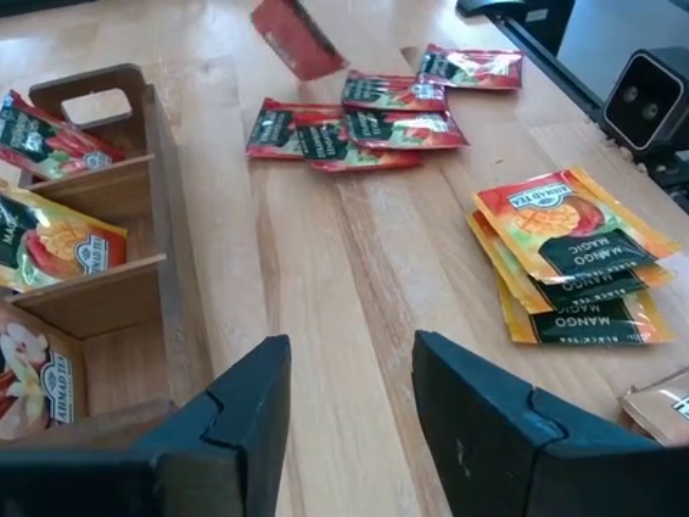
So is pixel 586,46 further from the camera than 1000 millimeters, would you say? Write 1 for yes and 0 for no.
1

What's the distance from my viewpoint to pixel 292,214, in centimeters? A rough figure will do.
28 centimeters

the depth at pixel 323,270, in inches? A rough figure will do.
10 inches

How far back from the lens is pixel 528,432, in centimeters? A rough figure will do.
6 centimeters

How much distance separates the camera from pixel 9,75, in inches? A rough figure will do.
16 inches

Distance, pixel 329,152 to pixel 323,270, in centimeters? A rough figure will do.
9 centimeters

